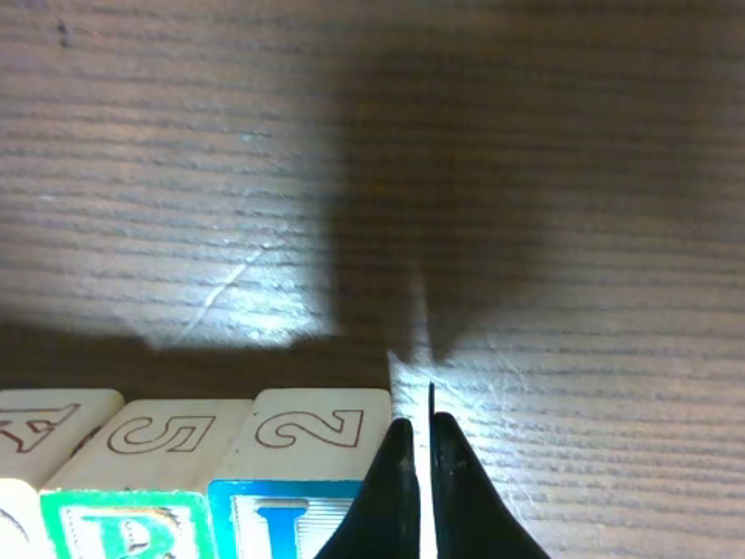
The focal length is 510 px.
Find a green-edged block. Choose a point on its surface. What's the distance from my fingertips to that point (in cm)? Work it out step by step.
Where the fingertips would meet: pixel (407, 462), depth ≈ 9.5 cm
Green-edged block: pixel (107, 525), depth ≈ 8.8 cm
Forward = object depth − fingertip depth = 8.8 − 9.5 = -0.7 cm
Right of the fingertips ≈ -5.3 cm
Down from the fingertips ≈ 0.9 cm
Straight-line distance = √(forward² + right² + down²) = √((-0.7)² + (-5.3)² + 0.9²) = 5.4 cm
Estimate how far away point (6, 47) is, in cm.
9.3
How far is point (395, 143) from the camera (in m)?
0.097
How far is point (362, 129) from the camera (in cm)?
9.6
